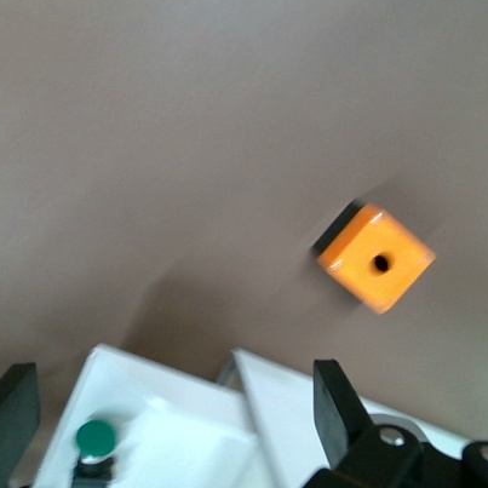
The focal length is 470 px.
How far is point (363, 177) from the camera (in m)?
0.50
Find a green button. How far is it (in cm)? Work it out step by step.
Pixel: (97, 438)
Opposite edges: (75, 438), (115, 438)
Apparent span = 115 - 75 = 40 px
Actual span ≈ 3.6 cm
Depth = focal length * actual span / apparent span = 470 * 3.6 / 40 = 42.3 cm
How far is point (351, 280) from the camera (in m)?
0.45
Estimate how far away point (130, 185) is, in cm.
48.1
